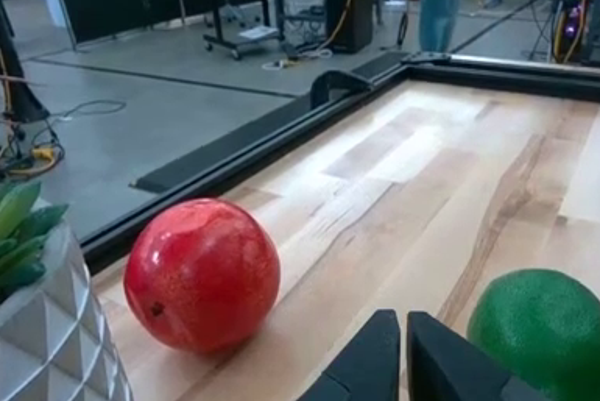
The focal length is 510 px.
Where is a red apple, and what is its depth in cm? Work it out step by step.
Location: (201, 275)
Edges: (149, 331), (257, 223)
Span in pixels = √((257 − 149)² + (331 − 223)²) = 153 px
Real span ≈ 7.9 cm
Distance = focal length × real span / span in pixels = 510 × 7.9 / 153 = 26.3 cm
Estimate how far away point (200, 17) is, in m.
5.508
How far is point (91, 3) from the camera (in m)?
4.799
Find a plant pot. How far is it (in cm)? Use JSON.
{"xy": [25, 379], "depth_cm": 15.3}
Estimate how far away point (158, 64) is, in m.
4.435
